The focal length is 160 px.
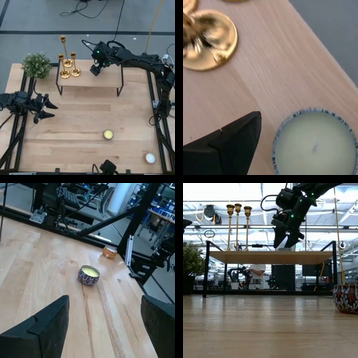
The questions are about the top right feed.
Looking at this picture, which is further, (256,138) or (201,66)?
(201,66)

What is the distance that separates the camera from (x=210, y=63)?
166 mm

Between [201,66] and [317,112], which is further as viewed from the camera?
[201,66]

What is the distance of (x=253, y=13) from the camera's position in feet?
0.60

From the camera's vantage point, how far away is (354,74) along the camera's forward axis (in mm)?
1152

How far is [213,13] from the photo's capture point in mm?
179

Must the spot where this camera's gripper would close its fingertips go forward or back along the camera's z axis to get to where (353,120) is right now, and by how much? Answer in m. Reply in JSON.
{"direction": "forward", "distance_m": 0.031}

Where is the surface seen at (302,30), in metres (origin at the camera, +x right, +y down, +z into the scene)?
(0.035, -0.063, 0.169)

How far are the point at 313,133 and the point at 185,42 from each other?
0.15 meters

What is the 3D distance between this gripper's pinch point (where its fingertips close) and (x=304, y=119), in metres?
0.009

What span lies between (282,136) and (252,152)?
0.088 feet

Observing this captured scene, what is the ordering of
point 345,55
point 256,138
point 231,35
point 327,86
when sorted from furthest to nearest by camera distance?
point 345,55
point 231,35
point 327,86
point 256,138

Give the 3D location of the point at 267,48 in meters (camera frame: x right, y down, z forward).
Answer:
(-0.003, -0.041, 0.169)

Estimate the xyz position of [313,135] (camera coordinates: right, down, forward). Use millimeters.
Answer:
(31, 34, 109)

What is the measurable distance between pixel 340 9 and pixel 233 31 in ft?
4.84

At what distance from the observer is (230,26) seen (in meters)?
0.17

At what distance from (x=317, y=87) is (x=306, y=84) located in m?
0.01

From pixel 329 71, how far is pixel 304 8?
4.626 ft

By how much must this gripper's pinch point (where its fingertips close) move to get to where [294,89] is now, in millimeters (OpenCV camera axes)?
(-5, -18, 48)

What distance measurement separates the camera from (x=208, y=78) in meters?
0.17

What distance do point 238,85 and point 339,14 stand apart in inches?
57.80

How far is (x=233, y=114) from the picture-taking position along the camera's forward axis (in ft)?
0.51

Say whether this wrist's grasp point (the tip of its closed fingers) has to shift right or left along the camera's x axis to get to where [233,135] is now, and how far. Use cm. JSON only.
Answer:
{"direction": "left", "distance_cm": 4.5}

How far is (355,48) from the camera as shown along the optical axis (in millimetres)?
1209

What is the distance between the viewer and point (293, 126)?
0.366ft

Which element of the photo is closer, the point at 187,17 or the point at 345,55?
the point at 187,17

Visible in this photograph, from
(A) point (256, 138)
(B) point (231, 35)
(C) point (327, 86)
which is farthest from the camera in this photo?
(B) point (231, 35)
